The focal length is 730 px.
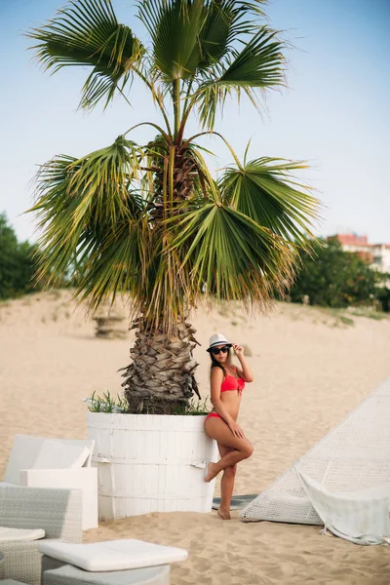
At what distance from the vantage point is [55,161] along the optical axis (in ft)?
19.4

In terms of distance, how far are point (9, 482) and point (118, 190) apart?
2343 millimetres

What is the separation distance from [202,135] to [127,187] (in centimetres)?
87

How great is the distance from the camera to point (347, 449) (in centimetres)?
561

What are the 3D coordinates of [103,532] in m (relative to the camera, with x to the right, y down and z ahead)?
(-0.64, 1.70, 5.12)

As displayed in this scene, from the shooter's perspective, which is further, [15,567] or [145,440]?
[145,440]

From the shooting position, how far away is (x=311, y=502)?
5.25 metres

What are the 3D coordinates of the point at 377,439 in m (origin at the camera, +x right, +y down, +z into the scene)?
(1.40, 1.12, 5.55)

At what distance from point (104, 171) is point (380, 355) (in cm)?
2223

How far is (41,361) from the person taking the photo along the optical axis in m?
21.4

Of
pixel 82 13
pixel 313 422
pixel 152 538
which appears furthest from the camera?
pixel 313 422

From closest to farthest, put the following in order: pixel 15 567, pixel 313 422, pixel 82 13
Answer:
pixel 15 567
pixel 82 13
pixel 313 422

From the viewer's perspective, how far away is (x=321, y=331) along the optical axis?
29.0 m

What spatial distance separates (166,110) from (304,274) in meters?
28.2

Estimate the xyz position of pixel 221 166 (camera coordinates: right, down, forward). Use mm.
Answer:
(234, -1104, 6340)

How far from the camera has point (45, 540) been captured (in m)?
3.58

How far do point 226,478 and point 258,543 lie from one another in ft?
2.81

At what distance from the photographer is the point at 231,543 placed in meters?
4.75

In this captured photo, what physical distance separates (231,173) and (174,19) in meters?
1.34

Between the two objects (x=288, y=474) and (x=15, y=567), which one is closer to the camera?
(x=15, y=567)

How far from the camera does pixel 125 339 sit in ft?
79.5

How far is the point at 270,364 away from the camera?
22328mm
